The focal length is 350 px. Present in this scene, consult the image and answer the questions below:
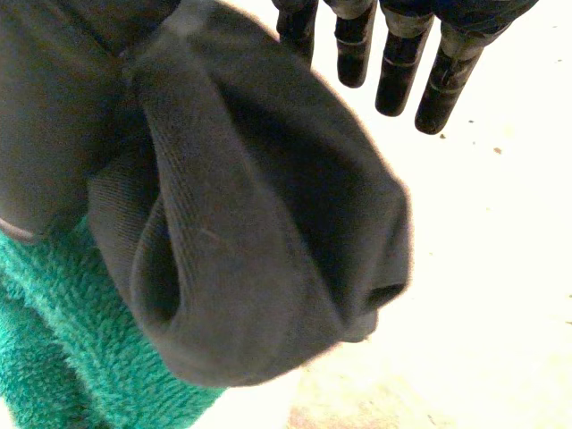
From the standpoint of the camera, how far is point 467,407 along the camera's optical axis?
0.538 m

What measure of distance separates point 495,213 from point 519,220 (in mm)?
32

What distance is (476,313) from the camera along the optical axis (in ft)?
1.679

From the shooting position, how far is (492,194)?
1.576 feet

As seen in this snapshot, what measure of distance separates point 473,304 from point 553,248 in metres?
0.129

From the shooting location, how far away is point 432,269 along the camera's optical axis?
1.698 ft

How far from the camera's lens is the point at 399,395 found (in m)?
0.562

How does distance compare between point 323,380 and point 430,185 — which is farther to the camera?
point 323,380

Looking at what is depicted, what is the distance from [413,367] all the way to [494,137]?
1.191 feet

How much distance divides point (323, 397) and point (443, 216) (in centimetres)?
36.2

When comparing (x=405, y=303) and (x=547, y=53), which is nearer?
(x=547, y=53)

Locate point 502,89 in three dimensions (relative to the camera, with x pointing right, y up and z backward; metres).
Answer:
(0.287, 0.159, -0.456)

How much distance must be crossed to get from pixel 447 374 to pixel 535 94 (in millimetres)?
419

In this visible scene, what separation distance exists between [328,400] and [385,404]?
0.309ft

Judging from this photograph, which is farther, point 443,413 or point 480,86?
point 443,413

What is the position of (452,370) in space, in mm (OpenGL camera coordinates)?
(260, -243, -534)

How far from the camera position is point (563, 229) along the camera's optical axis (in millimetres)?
466

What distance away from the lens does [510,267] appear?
0.490 metres

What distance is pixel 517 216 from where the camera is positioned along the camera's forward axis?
47.7 cm

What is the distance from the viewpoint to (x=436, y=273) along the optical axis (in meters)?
0.517

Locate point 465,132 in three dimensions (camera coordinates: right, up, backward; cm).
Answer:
(24.8, 10.7, -47.6)
